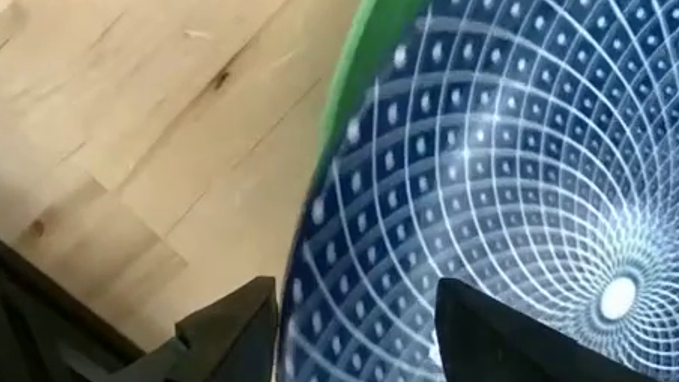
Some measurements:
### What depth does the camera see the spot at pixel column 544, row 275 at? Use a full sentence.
From the viewpoint of this photo, the spot at pixel column 544, row 275 is 6.4 inches away.

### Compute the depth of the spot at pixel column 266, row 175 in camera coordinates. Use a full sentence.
Relative to the camera, the spot at pixel column 266, row 175 sits at a depth of 6.1 inches.

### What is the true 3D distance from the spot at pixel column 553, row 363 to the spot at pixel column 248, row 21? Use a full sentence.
A straight line from the spot at pixel column 553, row 363 to the spot at pixel column 248, row 21 would be 4.5 inches long.

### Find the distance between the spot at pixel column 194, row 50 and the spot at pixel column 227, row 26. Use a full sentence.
The real-world distance between the spot at pixel column 194, row 50 and the spot at pixel column 227, row 26 is approximately 0.5 inches.

